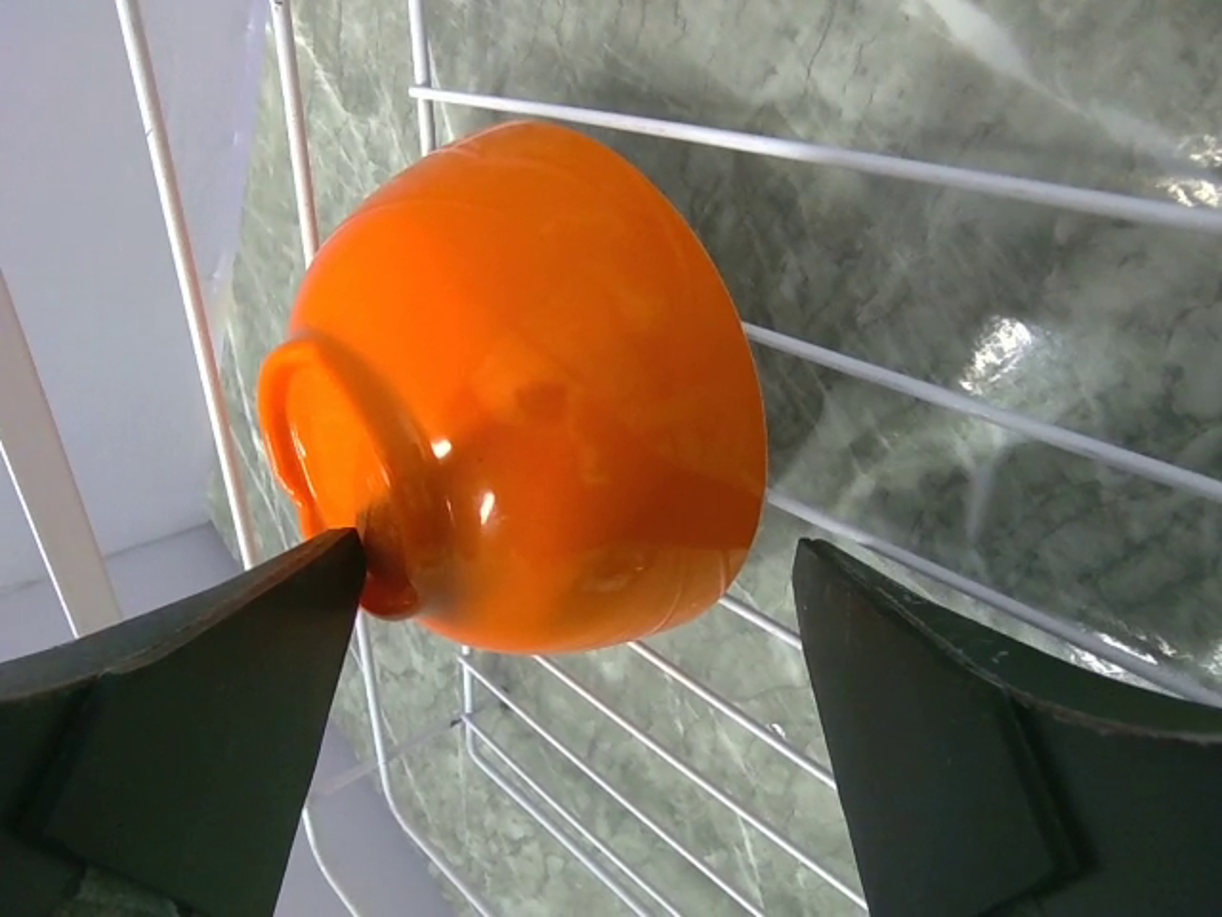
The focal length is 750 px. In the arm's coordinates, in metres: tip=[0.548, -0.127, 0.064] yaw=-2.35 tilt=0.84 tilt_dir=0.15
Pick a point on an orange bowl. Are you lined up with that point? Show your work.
Orange bowl: at (510, 386)
Where the gripper would land if it went straight down: (578, 552)
Offset right in the image ≈ 0.008 m (measured parallel to the ground, though from here the point appears left of the landing spot)
Offset up in the image ≈ 0.042 m
Image right, in the arm's axes = (cos(yaw), sin(yaw)) = (cos(-2.35), sin(-2.35)) = (-0.703, -0.711)
Image up, in the arm's axes = (-sin(yaw), cos(yaw)) = (0.711, -0.703)
Move = offset right * image right + offset up * image up = 0.008 * (-0.703, -0.711) + 0.042 * (0.711, -0.703) = (0.024, -0.035) m
Target = tip + move = (0.548, -0.127) + (0.024, -0.035) = (0.572, -0.162) m
Length of the move = sqrt(0.024^2 + (-0.035)^2) = 0.042 m
Lined up (within 0.02 m)? 0.042 >= 0.02, so no
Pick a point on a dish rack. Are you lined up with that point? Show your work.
Dish rack: at (35, 459)
Where the gripper would land if it went straight down: (578, 552)
Offset right in the image ≈ -0.089 m
Offset up in the image ≈ 0.016 m
Image right, in the arm's axes = (cos(yaw), sin(yaw)) = (cos(-2.35), sin(-2.35)) = (-0.703, -0.711)
Image up, in the arm's axes = (-sin(yaw), cos(yaw)) = (0.711, -0.703)
Move = offset right * image right + offset up * image up = -0.089 * (-0.703, -0.711) + 0.016 * (0.711, -0.703) = (0.074, 0.052) m
Target = tip + move = (0.548, -0.127) + (0.074, 0.052) = (0.622, -0.075) m
Length of the move = sqrt(0.074^2 + 0.052^2) = 0.090 m
Lined up (within 0.02 m)? 0.090 >= 0.02, so no
